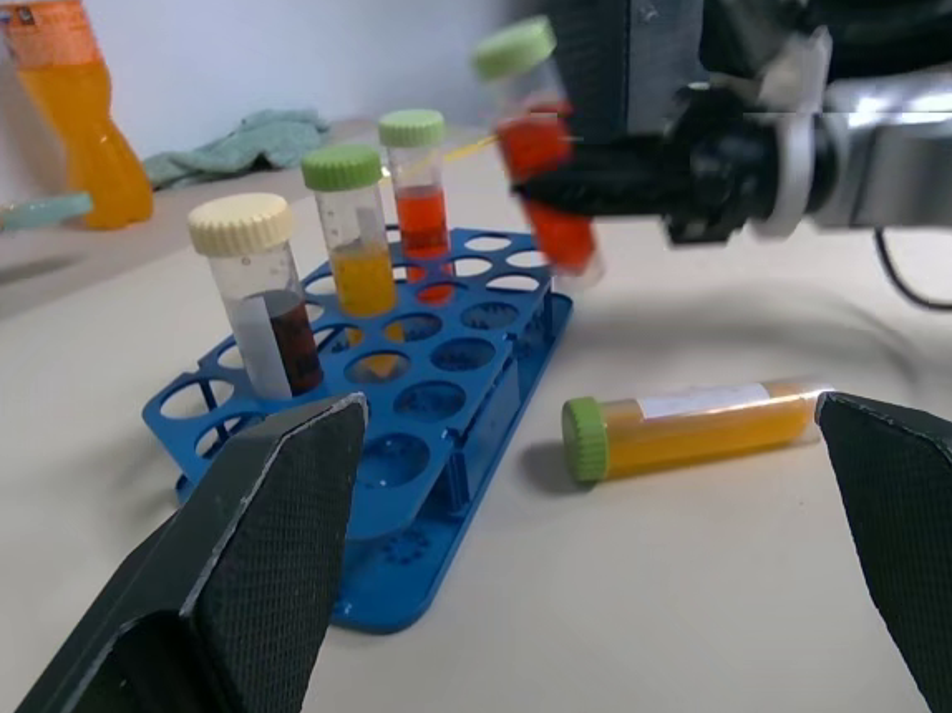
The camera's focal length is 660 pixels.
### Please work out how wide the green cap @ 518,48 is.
2.0cm

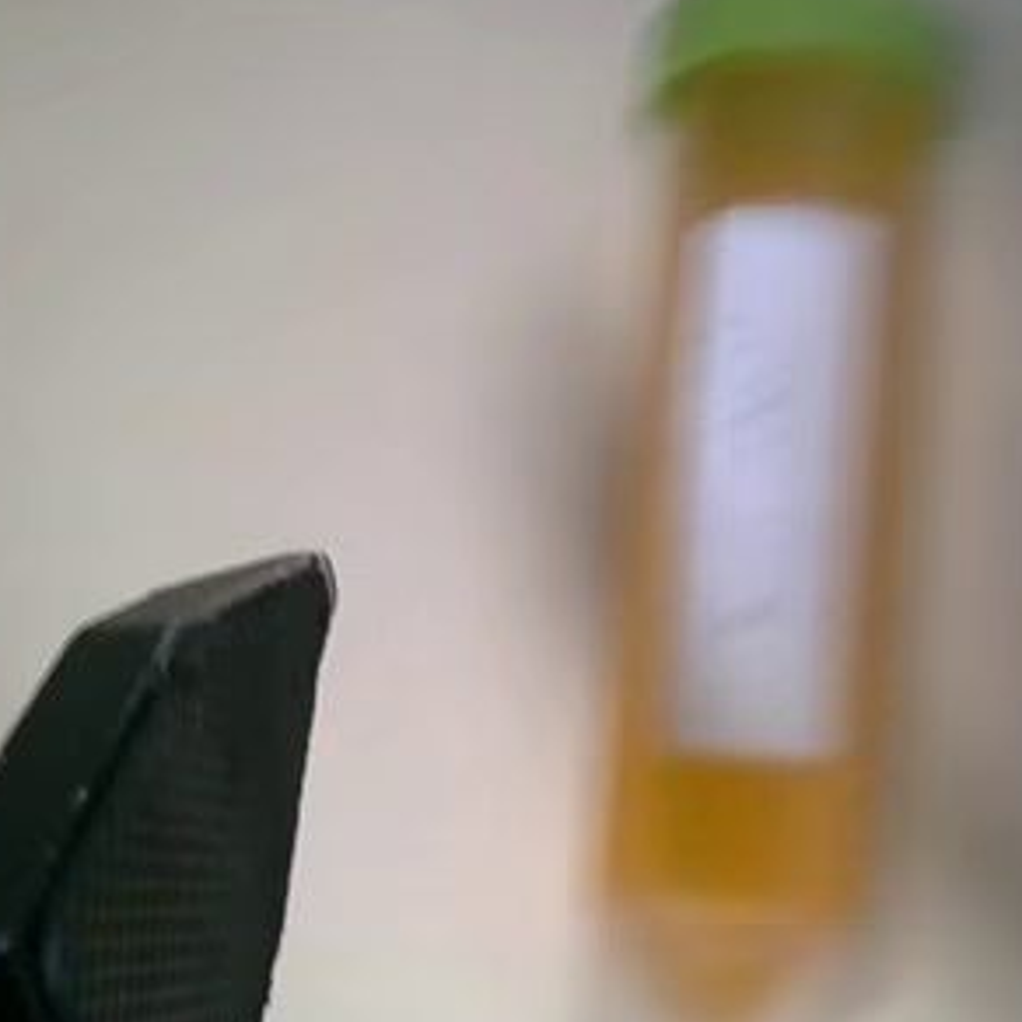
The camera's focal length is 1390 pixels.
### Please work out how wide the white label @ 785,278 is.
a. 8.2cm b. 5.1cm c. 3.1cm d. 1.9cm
d

